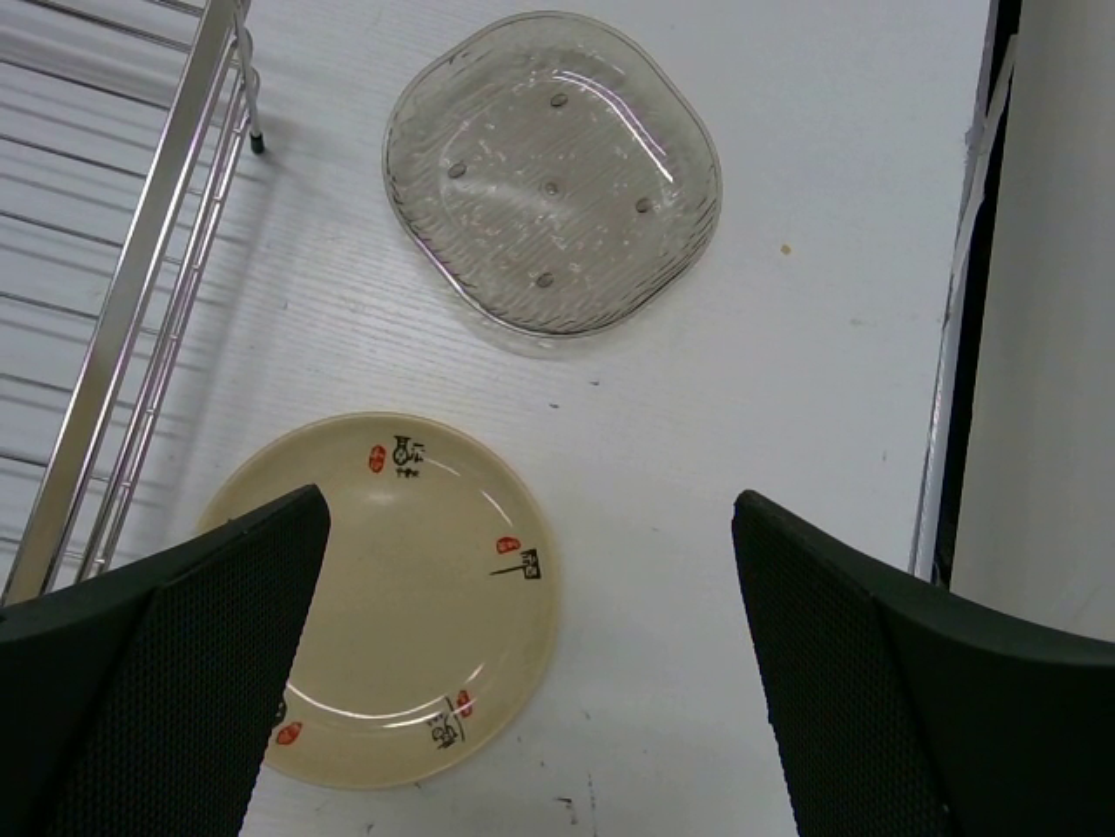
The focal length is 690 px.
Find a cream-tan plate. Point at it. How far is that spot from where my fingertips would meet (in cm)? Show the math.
Where the fingertips would meet: pixel (529, 505), depth ≈ 14.9 cm
Cream-tan plate: pixel (427, 637), depth ≈ 29.5 cm
Ahead = object depth - fingertip depth = 29.5 - 14.9 = 14.6 cm
Right of the fingertips ≈ -5.0 cm
Down from the fingertips ≈ 7.4 cm
Straight-line distance = √(ahead² + right² + down²) = √(14.6² + (-5.0)² + 7.4²) = 17.1 cm
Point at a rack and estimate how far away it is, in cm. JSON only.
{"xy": [94, 105], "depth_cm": 29.9}
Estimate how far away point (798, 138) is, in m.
0.352
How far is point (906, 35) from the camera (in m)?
0.369
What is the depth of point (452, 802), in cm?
29.3
